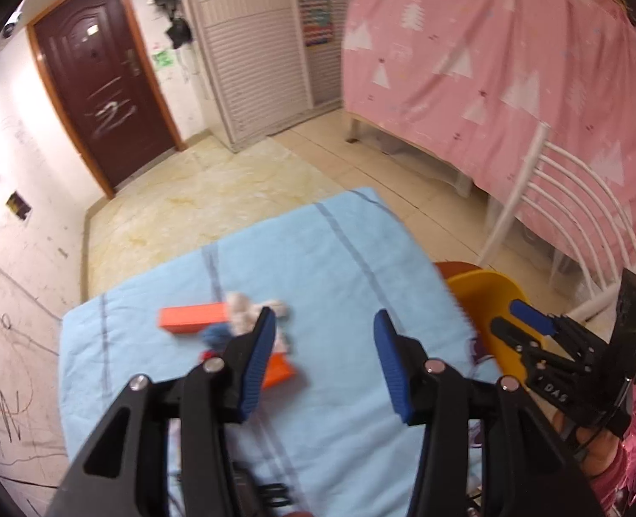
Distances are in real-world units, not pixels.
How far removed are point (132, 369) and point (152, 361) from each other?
0.04 metres

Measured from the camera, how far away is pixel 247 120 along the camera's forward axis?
5.741 ft

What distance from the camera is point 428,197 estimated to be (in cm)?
139.0

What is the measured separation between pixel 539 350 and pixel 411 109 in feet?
4.59

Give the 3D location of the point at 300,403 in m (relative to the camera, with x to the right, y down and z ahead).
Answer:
(-0.017, 0.136, 0.218)

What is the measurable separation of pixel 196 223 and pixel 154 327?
1.35 metres

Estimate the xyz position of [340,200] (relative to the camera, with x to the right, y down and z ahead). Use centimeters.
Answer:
(3.0, -8.0, 35.7)

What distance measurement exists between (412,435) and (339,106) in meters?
2.50

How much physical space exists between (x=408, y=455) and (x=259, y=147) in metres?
2.07

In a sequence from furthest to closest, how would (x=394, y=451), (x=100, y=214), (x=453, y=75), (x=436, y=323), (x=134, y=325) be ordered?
(x=100, y=214) → (x=453, y=75) → (x=134, y=325) → (x=436, y=323) → (x=394, y=451)

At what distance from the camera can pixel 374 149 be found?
66.81 inches

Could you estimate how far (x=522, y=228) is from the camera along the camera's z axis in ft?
3.73

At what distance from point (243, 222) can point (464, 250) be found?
119.5 centimetres

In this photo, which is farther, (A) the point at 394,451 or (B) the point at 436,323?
(B) the point at 436,323

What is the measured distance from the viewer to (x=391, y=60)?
106.7cm

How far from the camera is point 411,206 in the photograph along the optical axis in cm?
135.8

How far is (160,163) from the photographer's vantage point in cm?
201.2

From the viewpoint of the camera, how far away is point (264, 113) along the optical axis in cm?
179.7

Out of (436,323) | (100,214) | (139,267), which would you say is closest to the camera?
(436,323)

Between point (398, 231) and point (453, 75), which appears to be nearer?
point (398, 231)

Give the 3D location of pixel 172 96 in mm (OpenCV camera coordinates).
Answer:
(-1269, -1388, 1689)

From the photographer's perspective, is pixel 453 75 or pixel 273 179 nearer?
pixel 453 75

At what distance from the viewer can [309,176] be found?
159.1 centimetres
